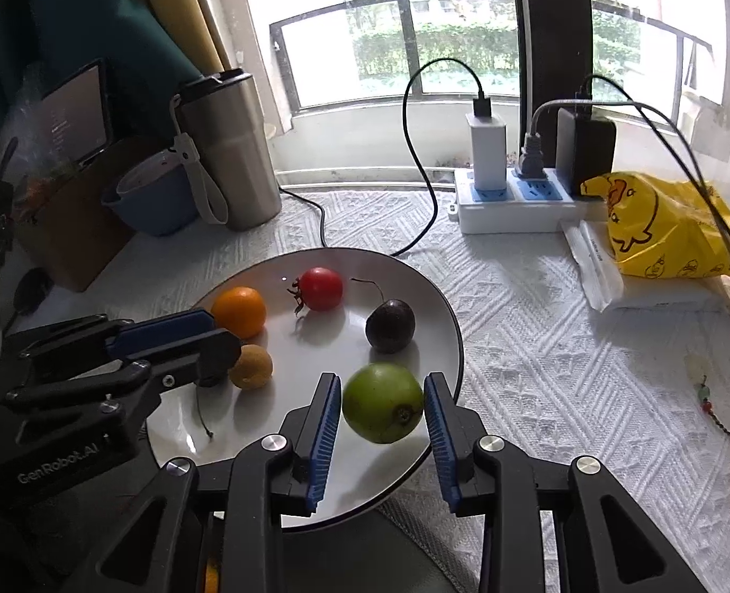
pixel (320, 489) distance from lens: 7.4 cm
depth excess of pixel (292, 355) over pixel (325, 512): 8.6 cm
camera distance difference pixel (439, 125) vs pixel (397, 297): 133.3 cm
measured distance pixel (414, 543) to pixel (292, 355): 12.3 cm
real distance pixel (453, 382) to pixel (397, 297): 7.2 cm
